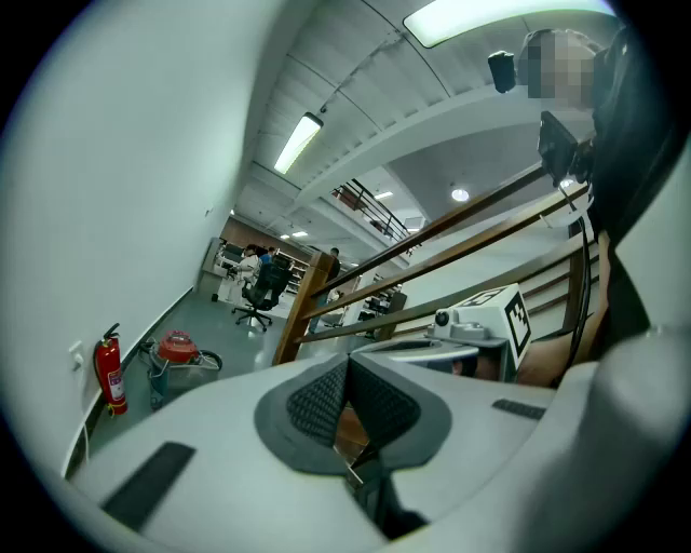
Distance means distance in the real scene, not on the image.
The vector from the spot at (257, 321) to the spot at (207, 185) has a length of 7.0 ft.
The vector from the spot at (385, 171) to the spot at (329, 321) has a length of 14.7 ft.
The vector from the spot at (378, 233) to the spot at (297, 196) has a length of 7.3 ft.
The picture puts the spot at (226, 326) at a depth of 6.1 ft.
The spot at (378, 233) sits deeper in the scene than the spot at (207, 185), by 9.7 ft.
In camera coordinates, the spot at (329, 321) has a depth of 15.3 ft.
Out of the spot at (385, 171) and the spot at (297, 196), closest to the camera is the spot at (297, 196).
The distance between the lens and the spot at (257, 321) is 8.3 ft.
